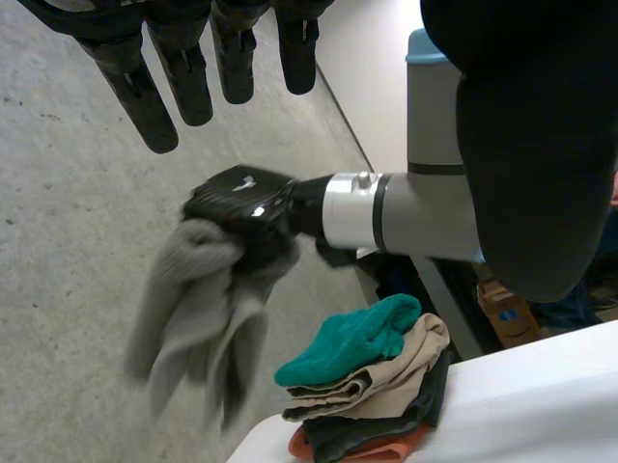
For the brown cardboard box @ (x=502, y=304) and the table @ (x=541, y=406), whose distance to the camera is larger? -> brown cardboard box
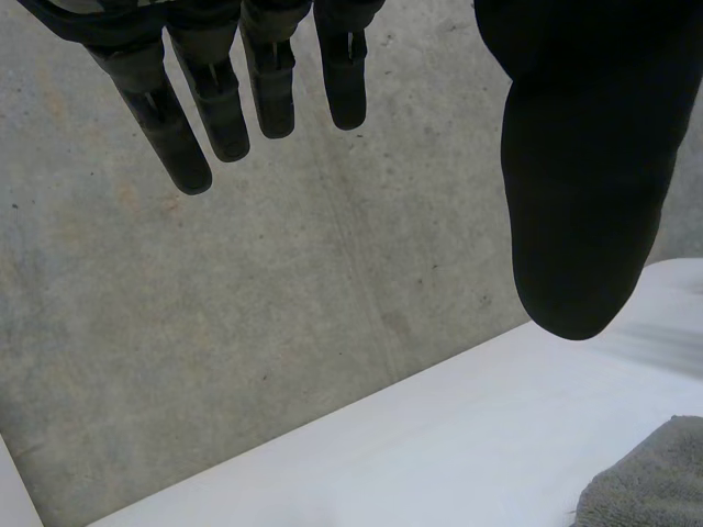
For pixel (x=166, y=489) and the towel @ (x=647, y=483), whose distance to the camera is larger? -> pixel (x=166, y=489)
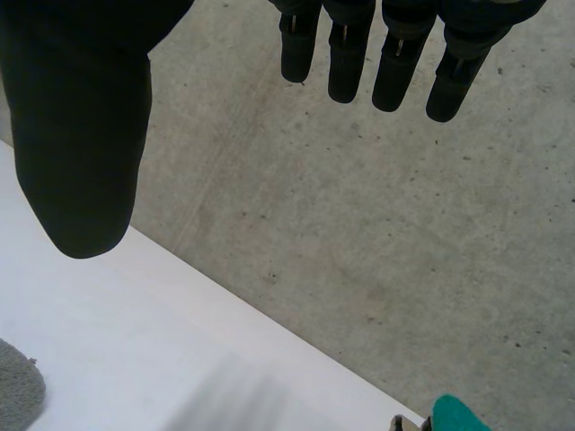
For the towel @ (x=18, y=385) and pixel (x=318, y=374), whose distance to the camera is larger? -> pixel (x=318, y=374)
